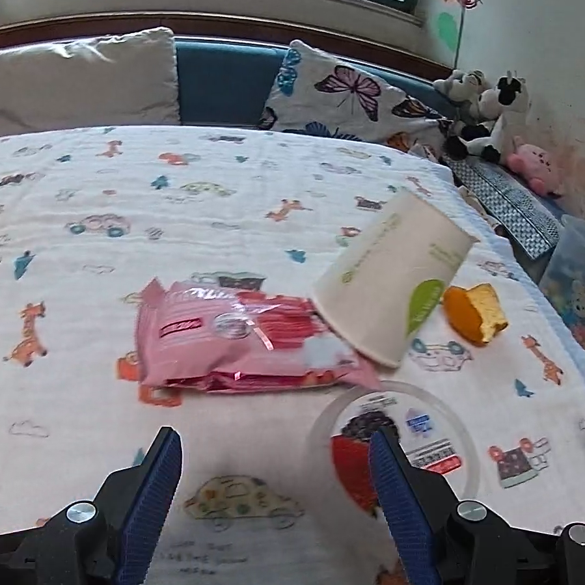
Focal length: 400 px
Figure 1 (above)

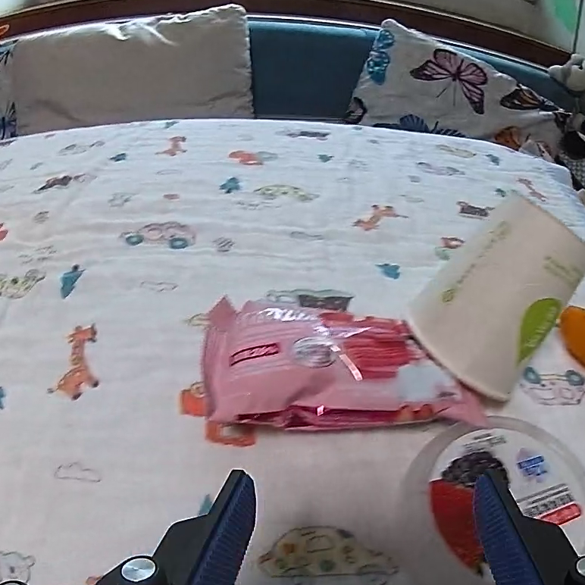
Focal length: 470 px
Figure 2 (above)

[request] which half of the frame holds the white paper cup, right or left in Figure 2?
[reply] right
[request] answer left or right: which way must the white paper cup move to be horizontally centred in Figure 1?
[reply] left
